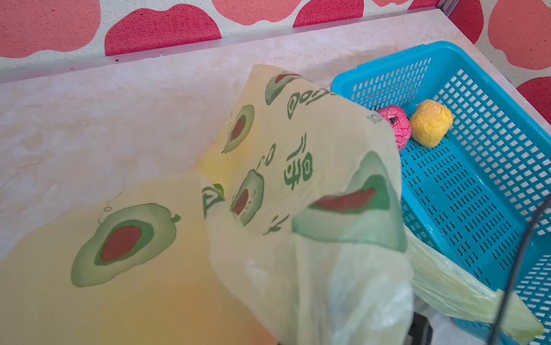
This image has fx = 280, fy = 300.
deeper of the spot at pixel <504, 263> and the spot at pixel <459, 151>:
spot at pixel <459, 151>
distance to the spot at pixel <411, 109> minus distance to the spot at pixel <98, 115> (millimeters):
71
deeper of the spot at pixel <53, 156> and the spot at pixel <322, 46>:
spot at pixel <322, 46>
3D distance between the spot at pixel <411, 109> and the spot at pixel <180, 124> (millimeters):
387
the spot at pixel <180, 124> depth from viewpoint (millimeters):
405
